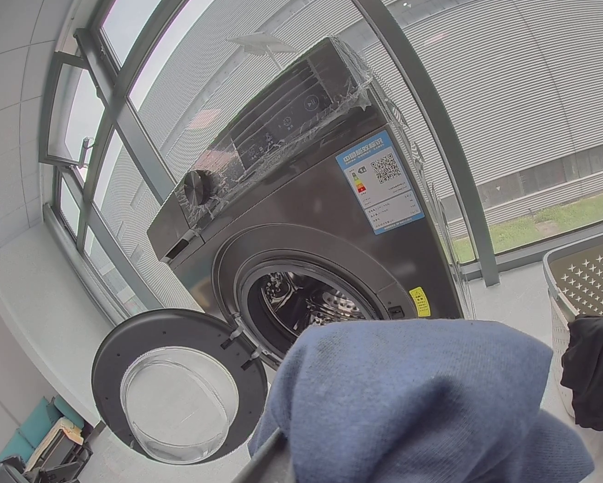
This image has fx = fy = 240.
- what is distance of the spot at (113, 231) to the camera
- 2.34m.
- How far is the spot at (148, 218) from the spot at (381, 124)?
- 2.11m.
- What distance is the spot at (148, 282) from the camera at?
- 2.44m.
